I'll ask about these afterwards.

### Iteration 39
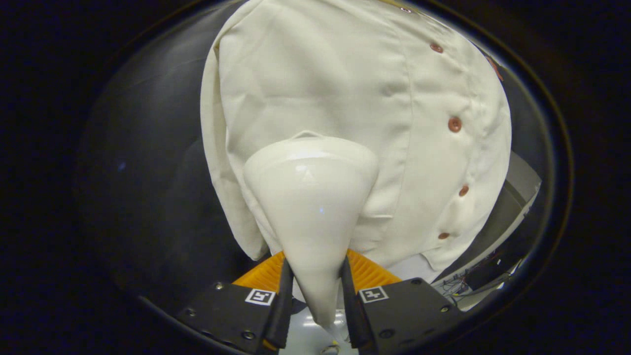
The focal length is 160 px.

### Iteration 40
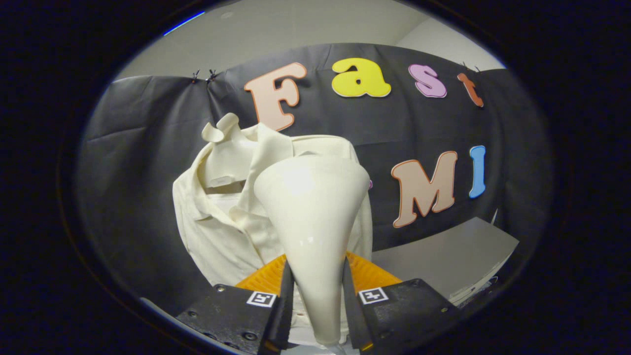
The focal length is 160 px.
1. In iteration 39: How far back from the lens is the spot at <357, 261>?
10.9 centimeters
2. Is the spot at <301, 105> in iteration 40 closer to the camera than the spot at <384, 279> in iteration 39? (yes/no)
no
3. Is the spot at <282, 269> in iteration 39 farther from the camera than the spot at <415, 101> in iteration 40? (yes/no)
no
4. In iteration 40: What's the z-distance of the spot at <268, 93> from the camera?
47.6 centimeters
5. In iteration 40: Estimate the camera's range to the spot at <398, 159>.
49.6 centimeters
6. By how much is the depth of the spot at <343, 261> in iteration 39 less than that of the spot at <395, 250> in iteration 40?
31.2 centimeters
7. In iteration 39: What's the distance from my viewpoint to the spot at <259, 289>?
6.3 centimeters
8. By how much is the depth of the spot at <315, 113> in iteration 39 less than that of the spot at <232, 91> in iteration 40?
34.1 centimeters
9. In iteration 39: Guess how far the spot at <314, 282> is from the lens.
9.8 centimeters
